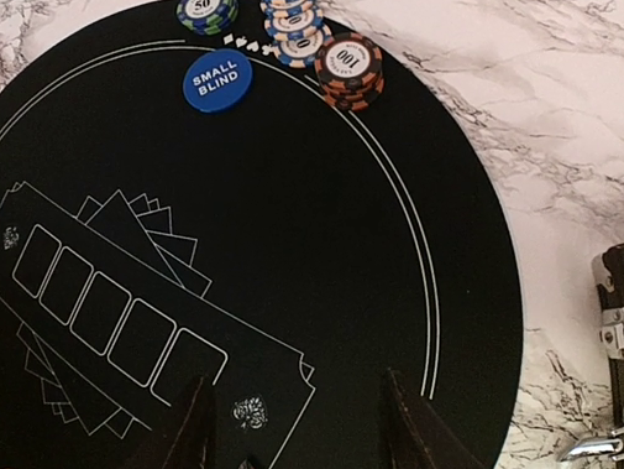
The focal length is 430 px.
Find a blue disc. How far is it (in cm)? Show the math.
Location: (219, 77)
Edge pixels: (192, 106), (244, 54)
Apparent size = √((244 - 192)² + (106 - 54)²) = 74 px
True size ≈ 4.9 cm
Distance = focal length × true size / apparent size = 430 × 4.9 / 74 = 28.5 cm
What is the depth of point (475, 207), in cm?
21.8
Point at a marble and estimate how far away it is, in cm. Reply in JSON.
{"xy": [554, 40], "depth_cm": 24.3}
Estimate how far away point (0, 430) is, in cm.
22.5
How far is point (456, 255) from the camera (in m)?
0.21
